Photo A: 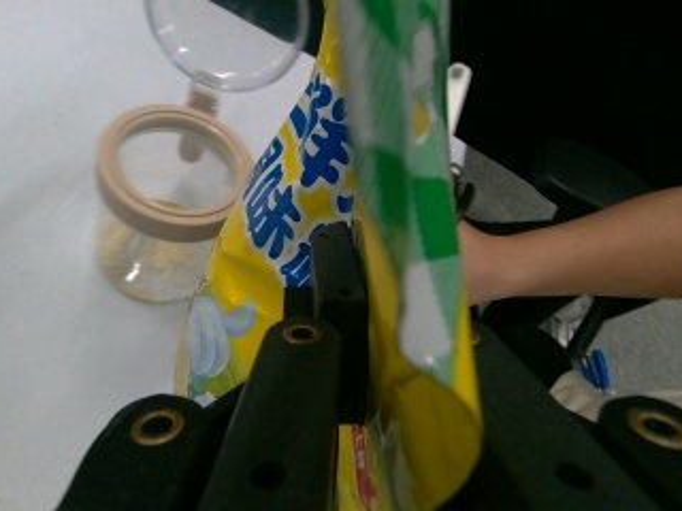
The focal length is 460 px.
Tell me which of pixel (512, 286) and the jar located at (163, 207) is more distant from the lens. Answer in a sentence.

Pixel (512, 286), it's more distant.

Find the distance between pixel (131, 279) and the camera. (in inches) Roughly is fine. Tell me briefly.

About 11 inches from the camera.

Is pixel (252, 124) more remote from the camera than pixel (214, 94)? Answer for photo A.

Yes

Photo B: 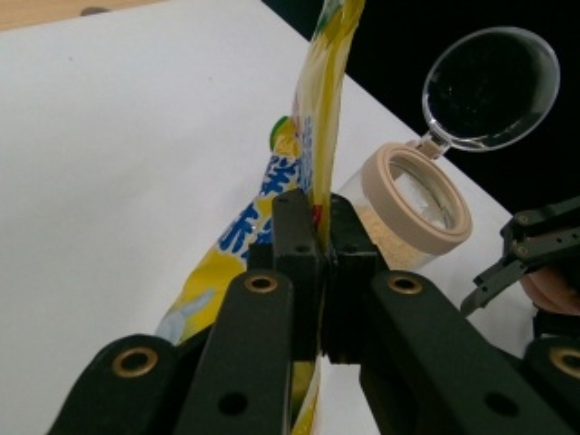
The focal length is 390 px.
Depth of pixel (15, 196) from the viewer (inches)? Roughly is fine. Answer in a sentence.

I'd estimate 8 inches.

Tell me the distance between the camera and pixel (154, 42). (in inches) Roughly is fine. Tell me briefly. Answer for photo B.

14 inches.

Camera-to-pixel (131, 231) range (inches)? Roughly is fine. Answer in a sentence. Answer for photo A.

The camera is 9 inches from pixel (131, 231).

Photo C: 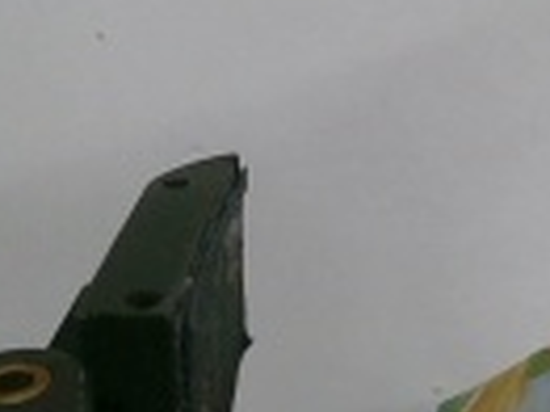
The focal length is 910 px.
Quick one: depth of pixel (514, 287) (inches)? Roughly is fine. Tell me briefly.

11 inches, roughly.

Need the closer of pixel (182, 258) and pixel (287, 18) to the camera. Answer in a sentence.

Pretty sure it's pixel (182, 258).

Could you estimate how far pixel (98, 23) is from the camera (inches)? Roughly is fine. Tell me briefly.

Roughly 10 inches from the viewpoint.

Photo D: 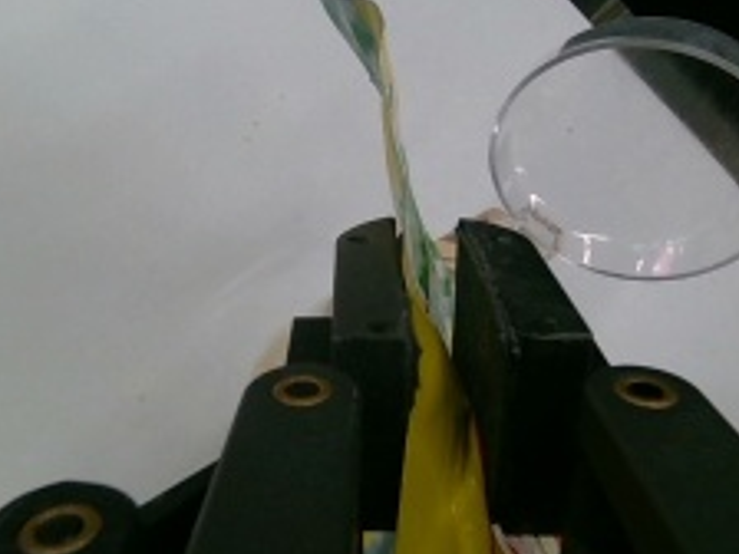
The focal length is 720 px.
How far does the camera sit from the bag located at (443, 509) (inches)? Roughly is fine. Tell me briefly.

Around 3 inches.

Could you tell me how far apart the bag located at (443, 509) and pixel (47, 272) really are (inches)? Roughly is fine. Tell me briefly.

Straight line: 9 inches.

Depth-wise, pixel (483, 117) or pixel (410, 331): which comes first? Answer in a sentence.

Pixel (410, 331) sits closer.

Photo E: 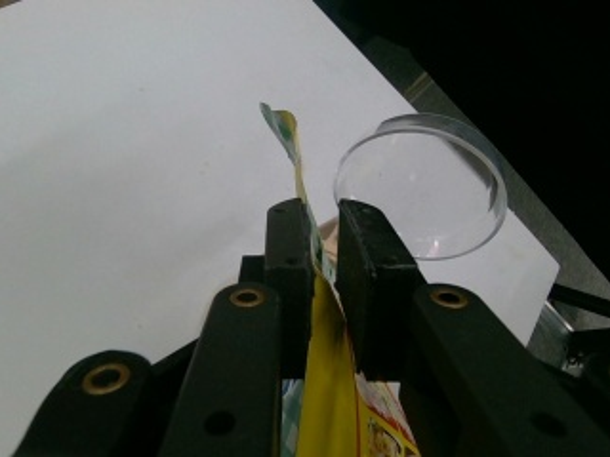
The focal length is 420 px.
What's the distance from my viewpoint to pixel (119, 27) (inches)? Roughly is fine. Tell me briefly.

13 inches or so.

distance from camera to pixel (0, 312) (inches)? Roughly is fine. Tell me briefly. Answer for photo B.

Maybe 7 inches.

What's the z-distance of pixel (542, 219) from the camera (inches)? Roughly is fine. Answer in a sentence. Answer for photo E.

It's about 61 inches away.

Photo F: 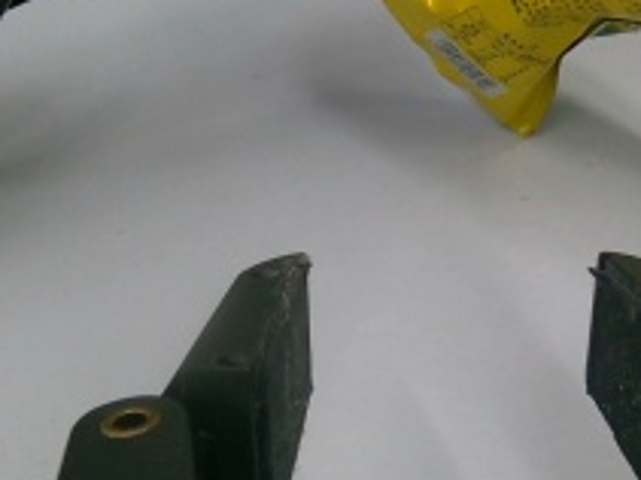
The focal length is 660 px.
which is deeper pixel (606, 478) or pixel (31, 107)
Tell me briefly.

Pixel (31, 107).

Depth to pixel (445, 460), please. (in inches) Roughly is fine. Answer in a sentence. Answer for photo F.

I'd say 7 inches.

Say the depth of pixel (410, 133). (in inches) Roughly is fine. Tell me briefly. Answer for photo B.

Somewhere near 21 inches.

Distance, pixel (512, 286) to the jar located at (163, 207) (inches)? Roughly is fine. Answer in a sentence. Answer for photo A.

The distance is about 9 inches.

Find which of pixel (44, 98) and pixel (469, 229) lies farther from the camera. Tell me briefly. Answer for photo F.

Farther: pixel (44, 98)

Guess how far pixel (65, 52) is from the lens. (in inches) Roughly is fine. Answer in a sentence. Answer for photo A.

It's roughly 14 inches from the lens.

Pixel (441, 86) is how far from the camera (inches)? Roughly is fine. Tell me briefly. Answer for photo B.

Roughly 11 inches from the viewpoint.

